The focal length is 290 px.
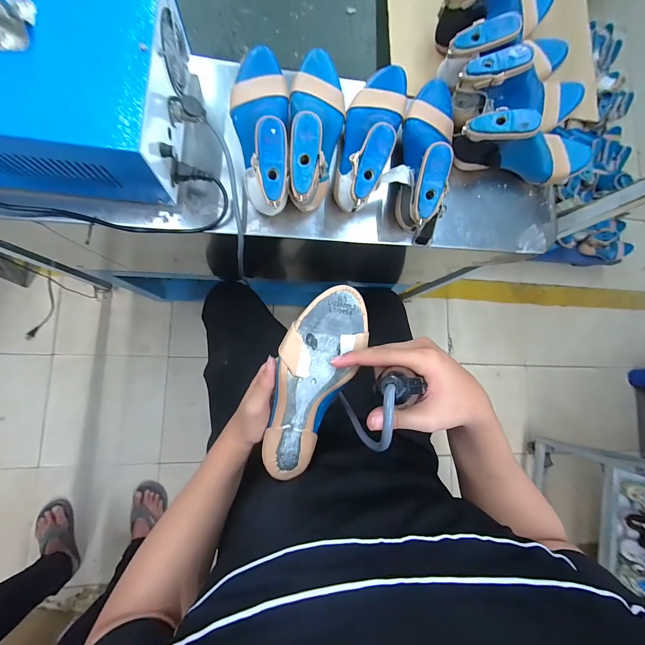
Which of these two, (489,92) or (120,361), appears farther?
(120,361)

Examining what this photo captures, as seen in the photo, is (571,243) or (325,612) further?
(571,243)

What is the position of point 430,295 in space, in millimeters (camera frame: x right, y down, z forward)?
(529, -135, 1418)

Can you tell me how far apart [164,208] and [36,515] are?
133.9cm

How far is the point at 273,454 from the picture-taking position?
33.1cm

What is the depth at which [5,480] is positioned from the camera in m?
1.07

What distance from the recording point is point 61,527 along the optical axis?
104.3cm

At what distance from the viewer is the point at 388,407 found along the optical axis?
230 mm

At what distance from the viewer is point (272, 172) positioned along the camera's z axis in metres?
0.38

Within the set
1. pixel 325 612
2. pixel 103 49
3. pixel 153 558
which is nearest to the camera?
pixel 325 612

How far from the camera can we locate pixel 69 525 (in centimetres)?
105.6

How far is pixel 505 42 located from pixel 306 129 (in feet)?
1.21

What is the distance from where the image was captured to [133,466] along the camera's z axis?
43.31 inches

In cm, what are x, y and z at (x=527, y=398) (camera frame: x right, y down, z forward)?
(99.7, 36.9, 140.4)

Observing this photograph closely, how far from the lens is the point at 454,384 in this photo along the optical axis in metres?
0.28

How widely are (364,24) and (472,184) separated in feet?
1.32

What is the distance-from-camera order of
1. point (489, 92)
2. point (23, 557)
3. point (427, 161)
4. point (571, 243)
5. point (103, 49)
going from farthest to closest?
1. point (571, 243)
2. point (23, 557)
3. point (103, 49)
4. point (489, 92)
5. point (427, 161)

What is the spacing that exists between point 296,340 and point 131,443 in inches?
46.07

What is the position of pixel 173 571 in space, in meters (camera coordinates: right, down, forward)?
(-0.165, 0.276, 0.320)

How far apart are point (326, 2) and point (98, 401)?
4.534ft

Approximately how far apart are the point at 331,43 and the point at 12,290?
53.72 inches

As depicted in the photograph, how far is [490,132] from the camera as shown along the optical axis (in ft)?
1.42

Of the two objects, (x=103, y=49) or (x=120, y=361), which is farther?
(x=120, y=361)
